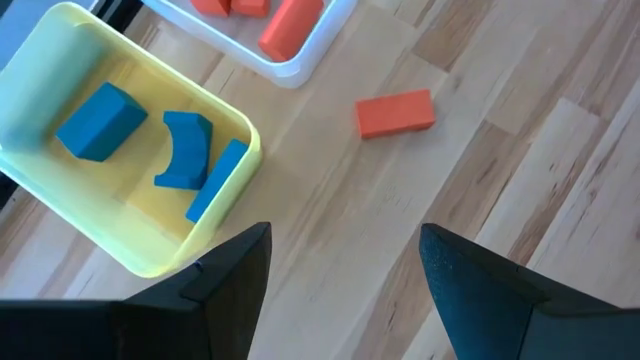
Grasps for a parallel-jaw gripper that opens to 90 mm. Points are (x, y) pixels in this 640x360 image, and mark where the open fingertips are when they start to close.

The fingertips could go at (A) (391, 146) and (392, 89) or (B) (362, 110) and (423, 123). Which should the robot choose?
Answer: A

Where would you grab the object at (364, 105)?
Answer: [[386, 87], [398, 146]]

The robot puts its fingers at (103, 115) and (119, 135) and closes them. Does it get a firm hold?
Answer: No

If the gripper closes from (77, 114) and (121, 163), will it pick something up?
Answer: Yes

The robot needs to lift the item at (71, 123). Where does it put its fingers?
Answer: [[74, 158], [145, 90]]

